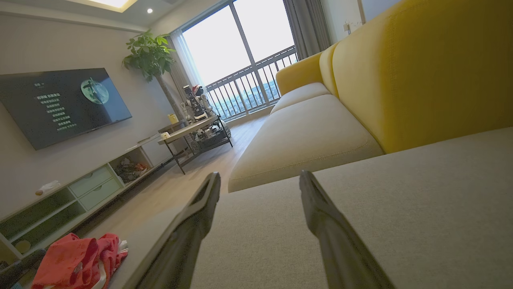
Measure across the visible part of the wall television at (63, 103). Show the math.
True span ~ 69.7 cm
Edge pixels: (52, 71), (75, 136)
Span in pixels = sqrt((75 - 52)**2 + (136 - 71)**2) = 69 px
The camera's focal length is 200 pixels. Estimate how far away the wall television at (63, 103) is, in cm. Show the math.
Depth = focal length * true span / span in pixels = 200 * 69.7 / 69 = 202.0 cm
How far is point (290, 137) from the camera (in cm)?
85.0
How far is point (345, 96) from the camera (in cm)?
106.3
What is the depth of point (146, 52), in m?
2.753
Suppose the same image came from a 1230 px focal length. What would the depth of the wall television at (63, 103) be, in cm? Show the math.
Depth = focal length * true span / span in pixels = 1230 * 69.7 / 69 = 1242.5 cm
